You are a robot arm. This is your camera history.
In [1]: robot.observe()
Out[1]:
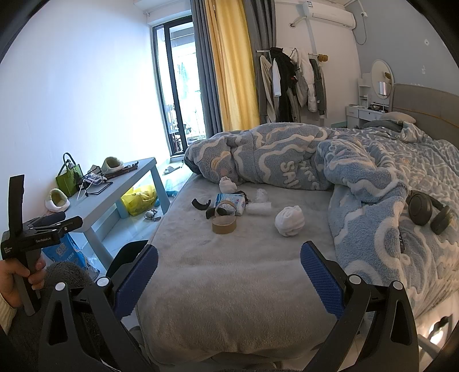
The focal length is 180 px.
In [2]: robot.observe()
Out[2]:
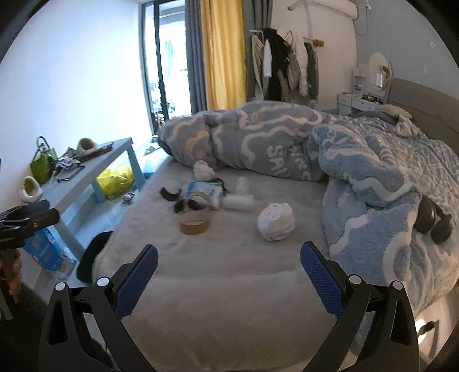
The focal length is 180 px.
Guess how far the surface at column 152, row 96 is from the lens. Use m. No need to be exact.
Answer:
The surface at column 152, row 96 sits about 2.09 m away.
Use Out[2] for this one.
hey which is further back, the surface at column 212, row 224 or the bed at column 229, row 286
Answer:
The surface at column 212, row 224 is the more distant one.
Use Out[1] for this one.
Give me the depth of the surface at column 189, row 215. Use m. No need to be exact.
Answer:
About 0.45 m.
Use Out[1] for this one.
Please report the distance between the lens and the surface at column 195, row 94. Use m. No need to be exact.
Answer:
I'd estimate 2.26 m.
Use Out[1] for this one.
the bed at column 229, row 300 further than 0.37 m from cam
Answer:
no
